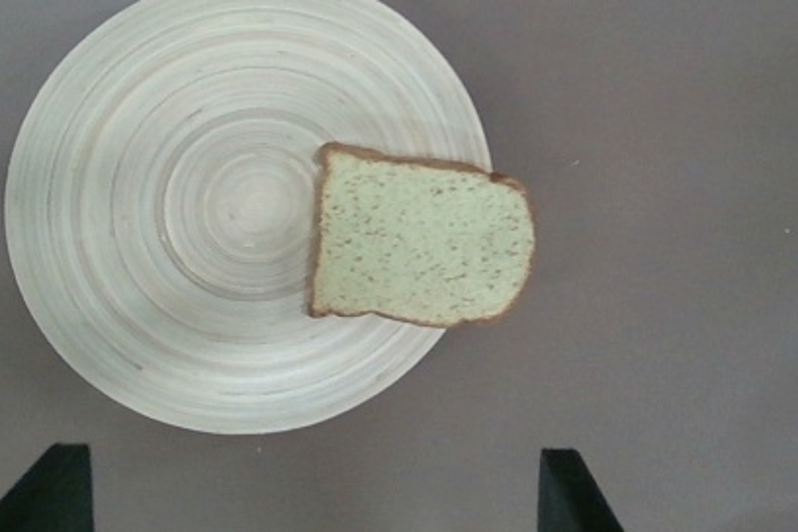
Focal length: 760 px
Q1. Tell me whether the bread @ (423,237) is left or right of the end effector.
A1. Right

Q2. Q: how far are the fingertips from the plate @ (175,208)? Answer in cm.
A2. 34.0 cm

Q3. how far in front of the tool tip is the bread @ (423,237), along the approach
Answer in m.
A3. 0.324 m

